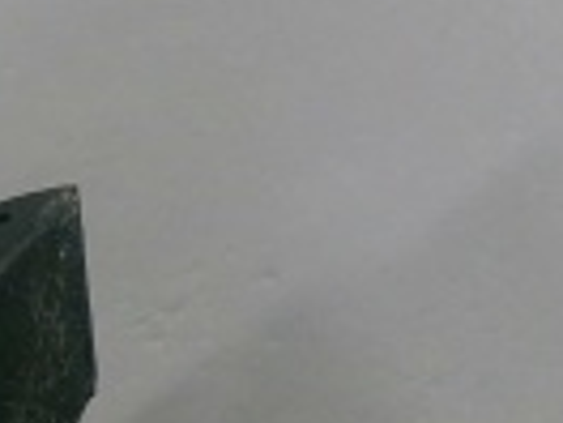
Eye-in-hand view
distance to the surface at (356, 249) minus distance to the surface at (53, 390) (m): 0.051
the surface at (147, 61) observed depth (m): 0.162
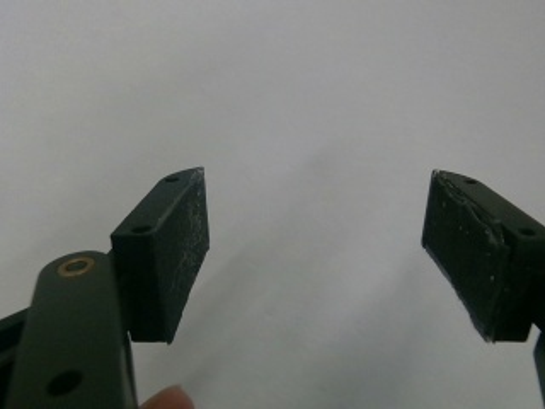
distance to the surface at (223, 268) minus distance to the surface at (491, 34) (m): -0.046
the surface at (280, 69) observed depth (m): 0.181
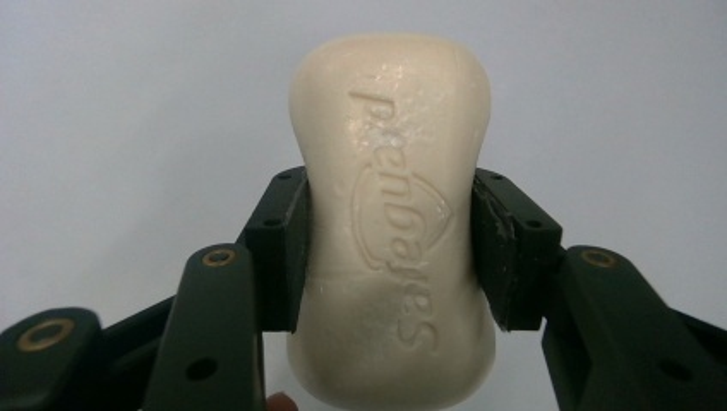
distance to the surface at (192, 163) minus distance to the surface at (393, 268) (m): 0.092
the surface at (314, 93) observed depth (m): 0.084
